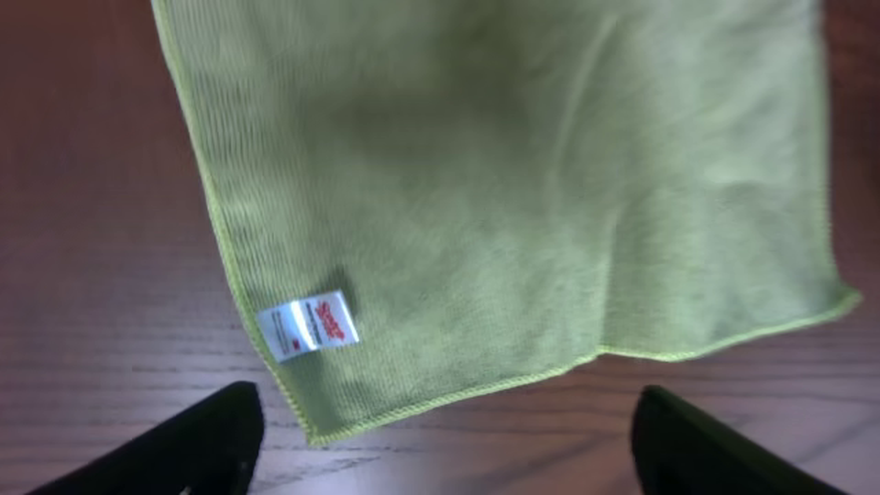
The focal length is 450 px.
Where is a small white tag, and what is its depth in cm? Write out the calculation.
Position in the image: (307, 325)
Opposite edges: (264, 337), (349, 315)
Size in the image = sqrt((349 - 264)**2 + (337 - 315)**2) = 88 px
Physical size ~ 3.3 cm
Depth = focal length * physical size / size in the image = 450 * 3.3 / 88 = 16.9 cm
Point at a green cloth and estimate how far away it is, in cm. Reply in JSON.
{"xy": [530, 167], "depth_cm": 19.0}
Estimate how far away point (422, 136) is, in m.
0.180
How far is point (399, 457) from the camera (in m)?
0.195
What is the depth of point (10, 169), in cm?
15.1
